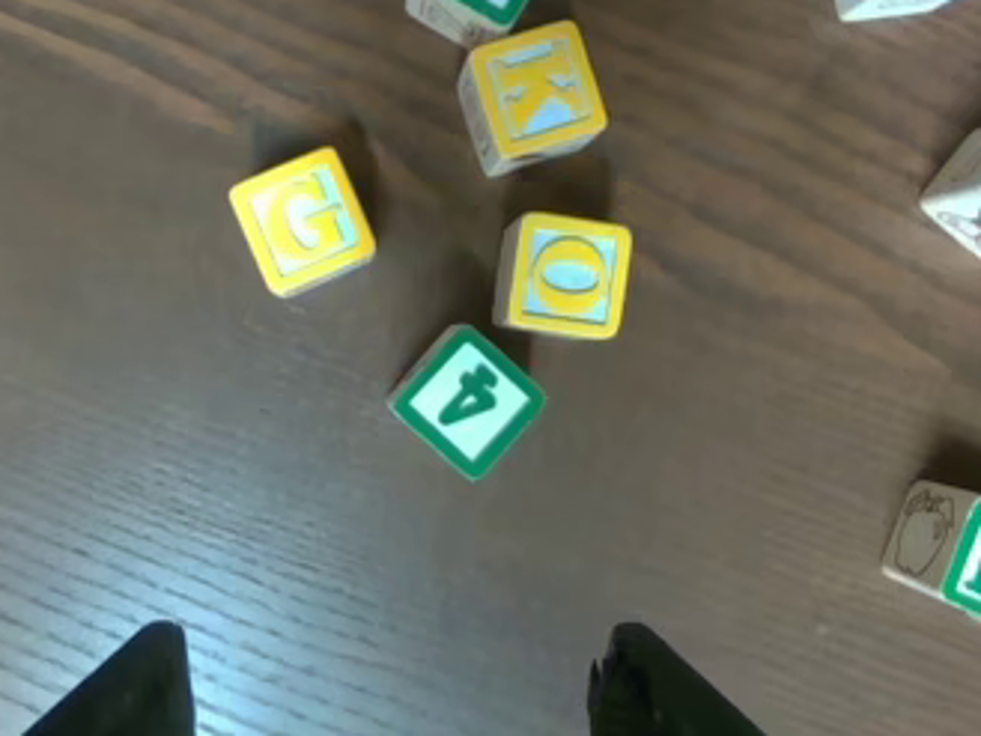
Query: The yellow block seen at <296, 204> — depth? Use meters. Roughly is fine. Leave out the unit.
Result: 0.25
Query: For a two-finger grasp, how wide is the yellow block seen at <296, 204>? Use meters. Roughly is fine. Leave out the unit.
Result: 0.03
